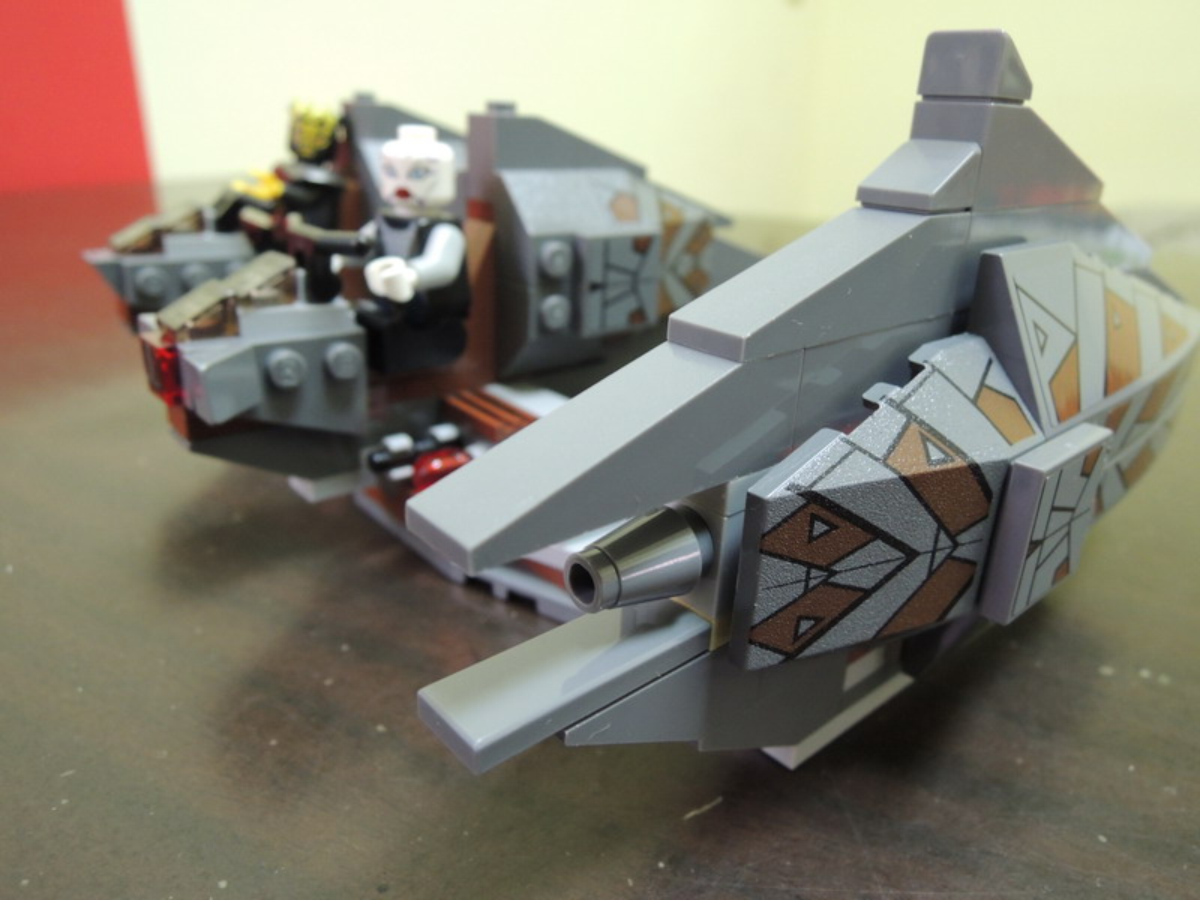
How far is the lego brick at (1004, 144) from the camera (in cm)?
9.0
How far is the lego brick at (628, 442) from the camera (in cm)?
6.2
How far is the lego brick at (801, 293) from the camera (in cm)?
7.3
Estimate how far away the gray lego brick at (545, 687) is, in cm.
6.7
